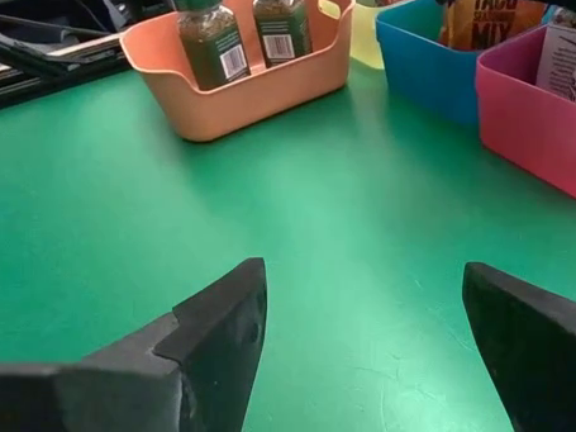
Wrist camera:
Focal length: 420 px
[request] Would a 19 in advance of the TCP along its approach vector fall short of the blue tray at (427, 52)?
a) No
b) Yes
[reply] a
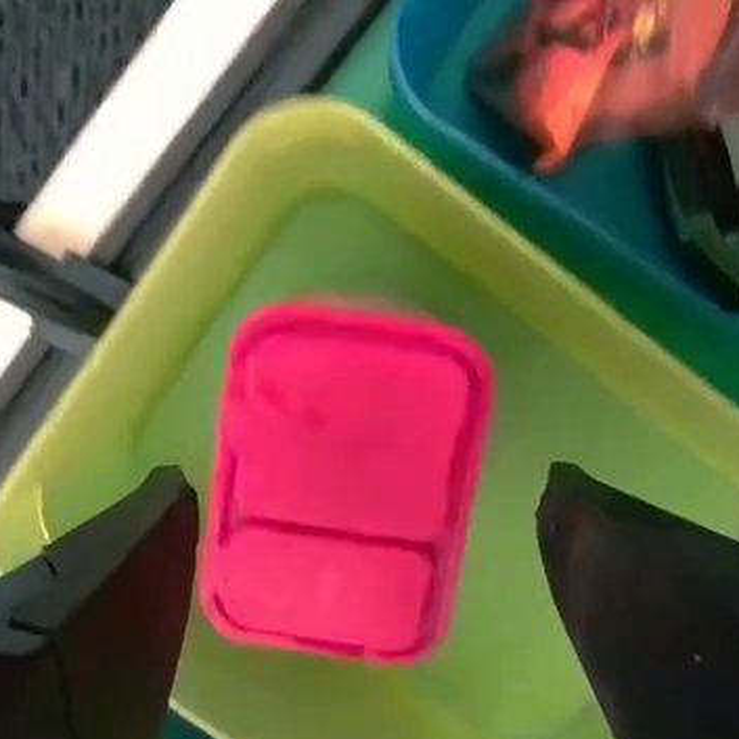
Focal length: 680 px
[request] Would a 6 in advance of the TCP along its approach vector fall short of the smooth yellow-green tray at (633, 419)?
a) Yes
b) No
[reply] b
